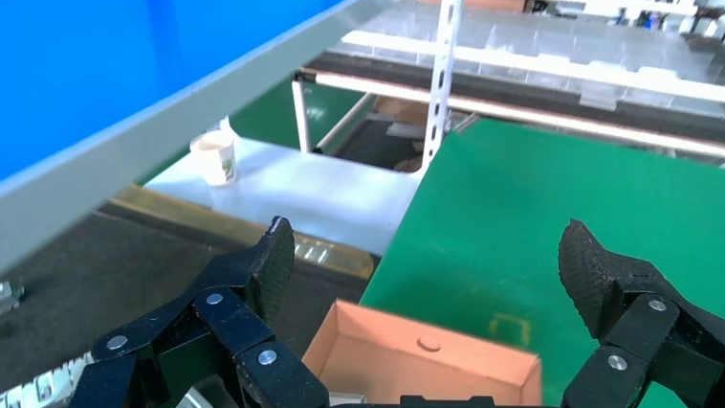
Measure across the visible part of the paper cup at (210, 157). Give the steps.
True size ≈ 6.7 cm
Edge pixels: (195, 159), (234, 156)
Apparent size = √((234 - 195)² + (159 - 156)²) = 39 px
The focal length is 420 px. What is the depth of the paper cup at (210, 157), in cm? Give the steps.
Depth = focal length × true size / apparent size = 420 × 6.7 / 39 = 72.2 cm
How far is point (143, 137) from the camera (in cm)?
15.1
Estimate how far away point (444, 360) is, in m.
0.382
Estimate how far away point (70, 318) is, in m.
0.459
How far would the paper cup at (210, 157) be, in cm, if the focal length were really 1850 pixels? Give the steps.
Depth = focal length × true size / apparent size = 1850 × 6.7 / 39 = 317.8 cm
